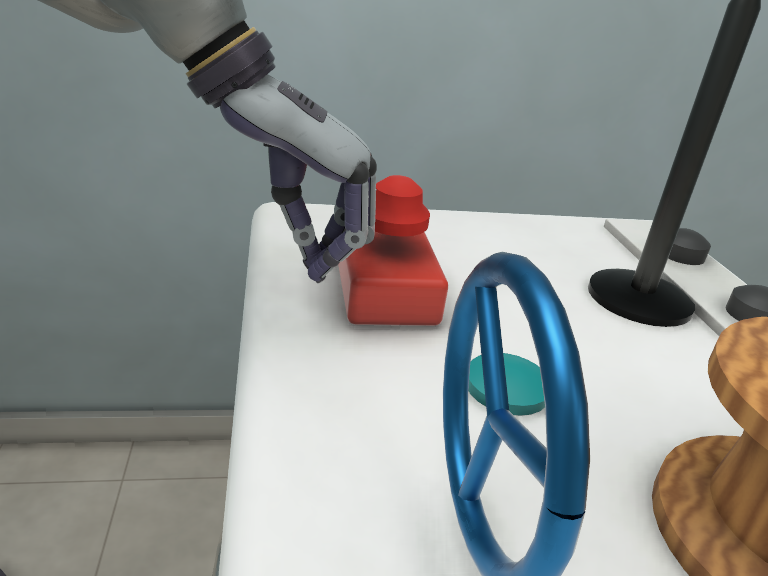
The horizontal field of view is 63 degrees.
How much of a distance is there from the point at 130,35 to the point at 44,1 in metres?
0.775

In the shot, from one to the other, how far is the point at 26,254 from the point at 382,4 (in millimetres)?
882

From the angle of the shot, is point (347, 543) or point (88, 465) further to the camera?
point (88, 465)

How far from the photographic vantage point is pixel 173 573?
1268mm

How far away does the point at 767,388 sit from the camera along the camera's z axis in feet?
1.134

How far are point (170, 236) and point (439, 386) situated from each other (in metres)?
0.981

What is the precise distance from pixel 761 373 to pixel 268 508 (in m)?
0.300

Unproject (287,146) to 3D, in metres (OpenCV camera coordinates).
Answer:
(-0.069, -0.102, 0.451)

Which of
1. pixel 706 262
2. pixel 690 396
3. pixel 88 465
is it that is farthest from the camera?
pixel 88 465

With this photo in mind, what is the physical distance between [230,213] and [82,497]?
28.32 inches

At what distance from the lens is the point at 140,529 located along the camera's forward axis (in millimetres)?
1348

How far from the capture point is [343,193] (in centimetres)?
51.6

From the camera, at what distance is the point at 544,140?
52.96 inches

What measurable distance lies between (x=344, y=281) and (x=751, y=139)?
1232 millimetres

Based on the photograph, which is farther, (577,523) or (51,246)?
(51,246)

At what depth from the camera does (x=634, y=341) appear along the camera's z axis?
0.605m

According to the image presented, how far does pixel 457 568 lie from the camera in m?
0.364

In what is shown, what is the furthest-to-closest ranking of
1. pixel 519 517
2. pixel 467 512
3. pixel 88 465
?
pixel 88 465, pixel 519 517, pixel 467 512

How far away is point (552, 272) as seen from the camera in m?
0.716

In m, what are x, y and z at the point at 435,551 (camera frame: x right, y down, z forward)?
(0.030, 0.156, 0.372)

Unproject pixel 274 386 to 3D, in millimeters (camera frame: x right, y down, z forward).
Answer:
(-85, 76, 488)

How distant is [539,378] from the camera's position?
51.1 centimetres

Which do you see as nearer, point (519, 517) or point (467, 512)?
point (467, 512)
